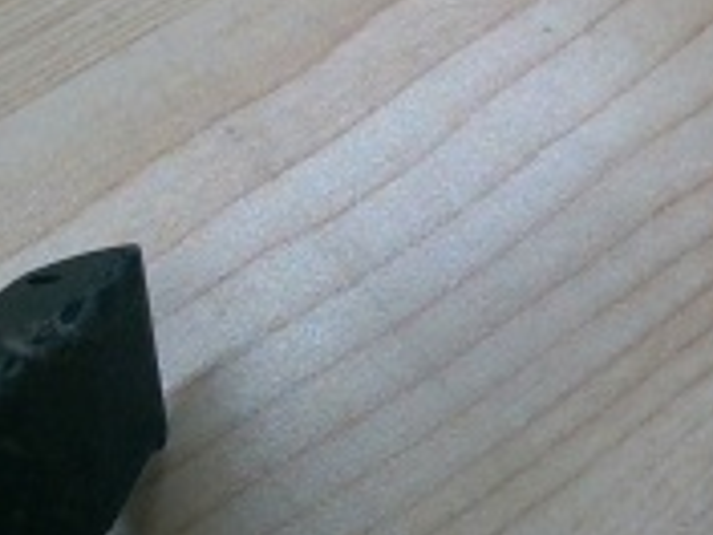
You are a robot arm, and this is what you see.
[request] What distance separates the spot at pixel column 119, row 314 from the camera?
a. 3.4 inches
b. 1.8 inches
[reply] a. 3.4 inches
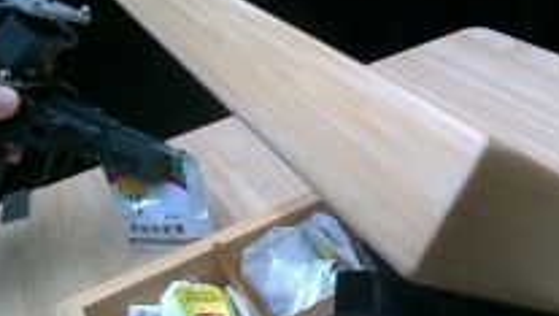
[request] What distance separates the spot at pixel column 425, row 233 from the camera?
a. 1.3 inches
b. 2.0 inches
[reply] b. 2.0 inches
